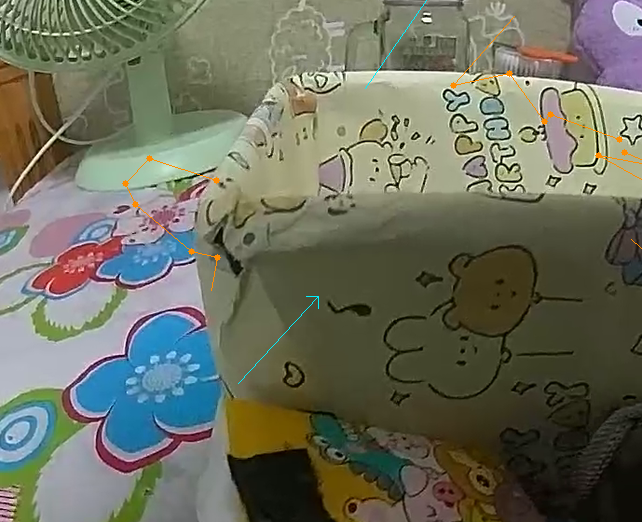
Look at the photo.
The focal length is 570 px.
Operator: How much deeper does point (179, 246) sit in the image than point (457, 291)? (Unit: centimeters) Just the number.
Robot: 22.4
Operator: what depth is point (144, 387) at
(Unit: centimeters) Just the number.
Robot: 22.6
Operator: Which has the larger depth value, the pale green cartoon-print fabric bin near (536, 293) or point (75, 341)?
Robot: point (75, 341)
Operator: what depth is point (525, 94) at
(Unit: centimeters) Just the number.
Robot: 24.2
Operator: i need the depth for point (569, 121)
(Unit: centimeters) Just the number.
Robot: 24.3
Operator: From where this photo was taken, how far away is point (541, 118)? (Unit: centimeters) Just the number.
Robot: 24.5
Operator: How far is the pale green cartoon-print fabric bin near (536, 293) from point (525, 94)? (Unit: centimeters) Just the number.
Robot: 15.7
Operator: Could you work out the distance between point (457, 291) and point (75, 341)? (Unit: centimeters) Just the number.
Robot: 21.0
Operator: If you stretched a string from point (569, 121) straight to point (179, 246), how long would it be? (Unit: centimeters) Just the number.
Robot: 22.7
